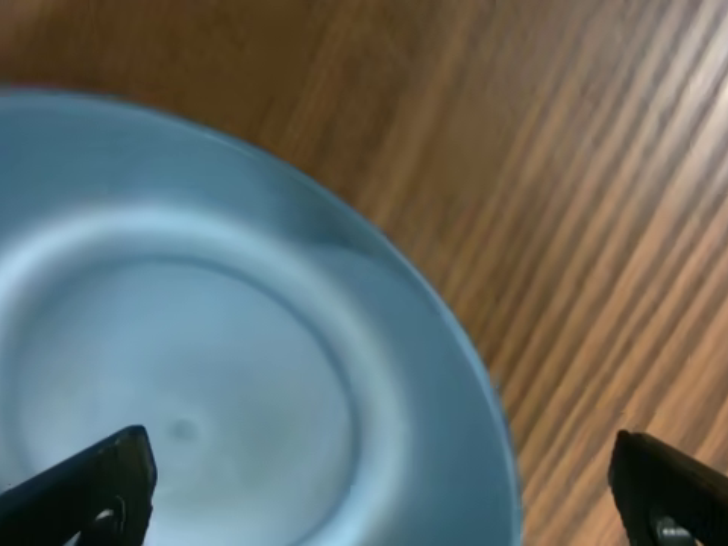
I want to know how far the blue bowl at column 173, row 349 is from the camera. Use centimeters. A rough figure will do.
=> 16 cm
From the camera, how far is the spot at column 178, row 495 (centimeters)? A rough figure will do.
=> 17 cm
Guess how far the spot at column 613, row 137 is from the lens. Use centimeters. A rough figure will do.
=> 13 cm
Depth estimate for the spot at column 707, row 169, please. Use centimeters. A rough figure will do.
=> 13 cm
